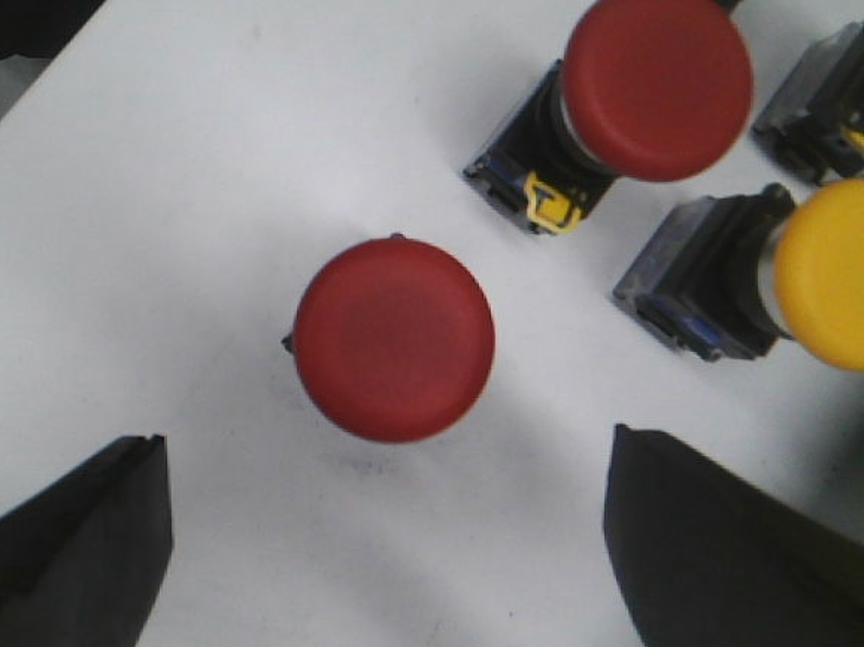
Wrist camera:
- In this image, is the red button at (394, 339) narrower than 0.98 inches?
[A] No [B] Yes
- A
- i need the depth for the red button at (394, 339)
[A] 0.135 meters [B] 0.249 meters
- A
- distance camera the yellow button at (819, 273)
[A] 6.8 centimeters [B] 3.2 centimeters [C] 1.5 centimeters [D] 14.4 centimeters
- D
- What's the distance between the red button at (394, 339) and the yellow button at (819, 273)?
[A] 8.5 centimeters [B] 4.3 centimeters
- A
